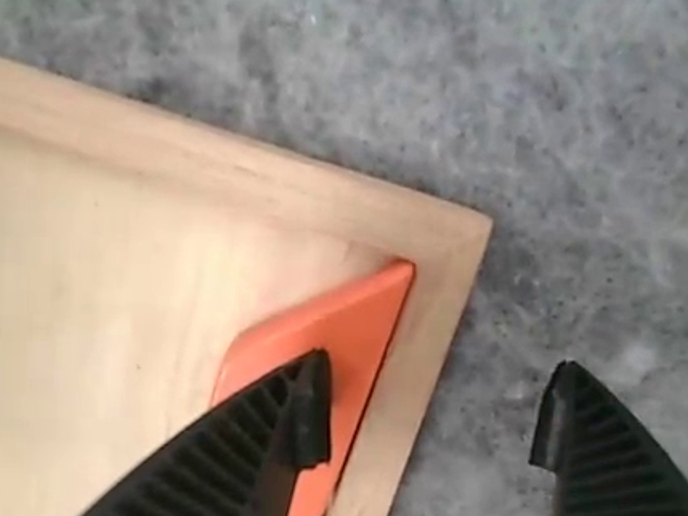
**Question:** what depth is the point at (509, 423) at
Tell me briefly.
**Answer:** Around 5.0 in.

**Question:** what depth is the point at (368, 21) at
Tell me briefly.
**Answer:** Around 4.4 in.

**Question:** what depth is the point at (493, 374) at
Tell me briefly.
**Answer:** Around 4.9 in.

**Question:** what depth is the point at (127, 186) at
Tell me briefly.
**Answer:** Around 4.7 in.

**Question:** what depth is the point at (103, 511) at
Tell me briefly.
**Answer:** Around 3.4 in.

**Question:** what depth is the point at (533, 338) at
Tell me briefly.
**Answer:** Around 4.8 in.

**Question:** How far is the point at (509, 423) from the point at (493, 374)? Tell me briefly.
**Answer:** About 0.4 in apart.

